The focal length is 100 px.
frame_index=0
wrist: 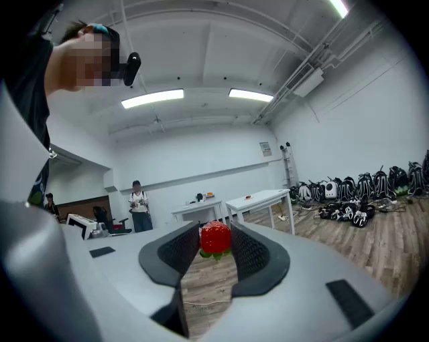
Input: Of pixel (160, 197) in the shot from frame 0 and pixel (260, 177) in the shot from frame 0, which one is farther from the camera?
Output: Pixel (260, 177) in the shot from frame 0
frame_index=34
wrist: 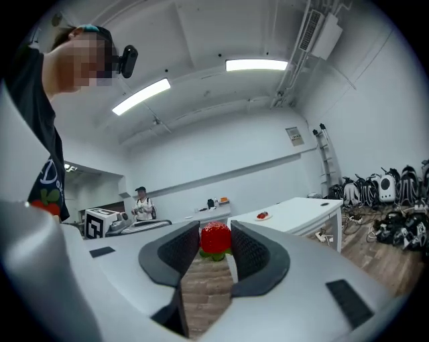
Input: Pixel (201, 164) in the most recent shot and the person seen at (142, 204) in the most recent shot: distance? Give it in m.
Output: 1.63 meters
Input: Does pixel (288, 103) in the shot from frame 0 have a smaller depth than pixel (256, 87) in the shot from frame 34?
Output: No
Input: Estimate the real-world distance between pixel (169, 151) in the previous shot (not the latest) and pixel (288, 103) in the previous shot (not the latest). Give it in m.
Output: 4.24 meters
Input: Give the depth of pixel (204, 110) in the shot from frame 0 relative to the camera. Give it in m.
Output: 2.78 meters
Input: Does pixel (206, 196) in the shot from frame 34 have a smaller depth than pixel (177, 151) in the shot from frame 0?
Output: Yes
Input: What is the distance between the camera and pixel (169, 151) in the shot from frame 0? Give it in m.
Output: 2.81 meters
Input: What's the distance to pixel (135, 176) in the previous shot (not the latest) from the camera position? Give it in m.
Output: 2.49 meters
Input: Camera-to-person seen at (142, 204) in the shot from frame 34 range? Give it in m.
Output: 1.84 meters
